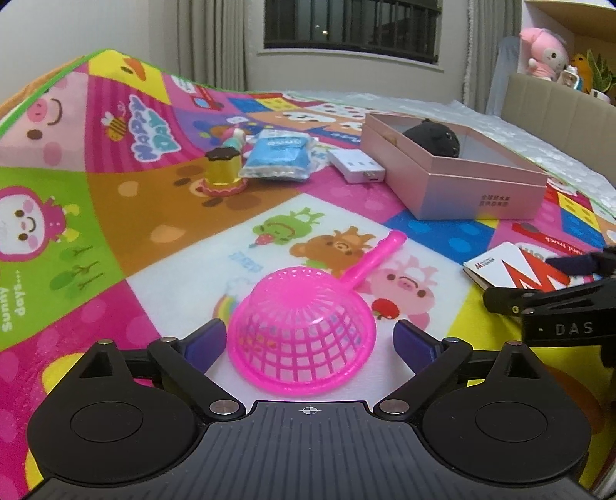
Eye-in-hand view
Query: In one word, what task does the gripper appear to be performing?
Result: Grasping
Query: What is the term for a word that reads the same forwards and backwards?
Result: A palindrome
Query: Give the depth of the blue wipes pack @ (279, 158) relative to the camera. Measure in mm.
Result: 307
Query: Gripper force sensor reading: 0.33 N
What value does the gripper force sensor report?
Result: 0.33 N
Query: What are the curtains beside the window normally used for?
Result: Blocking light and providing privacy
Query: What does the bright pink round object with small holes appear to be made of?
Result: Plastic
